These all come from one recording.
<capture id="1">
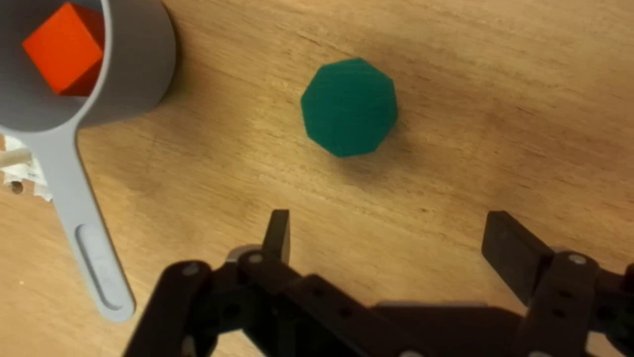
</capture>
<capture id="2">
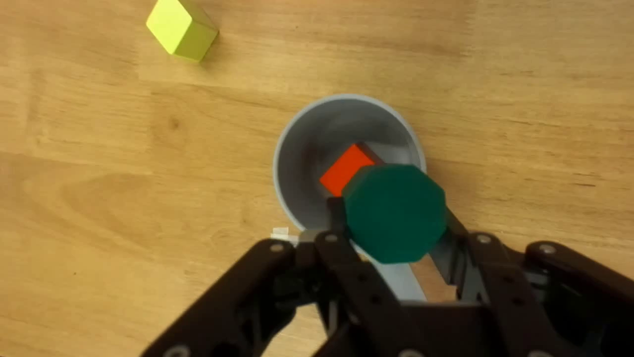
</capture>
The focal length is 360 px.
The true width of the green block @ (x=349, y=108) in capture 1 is 37 mm.
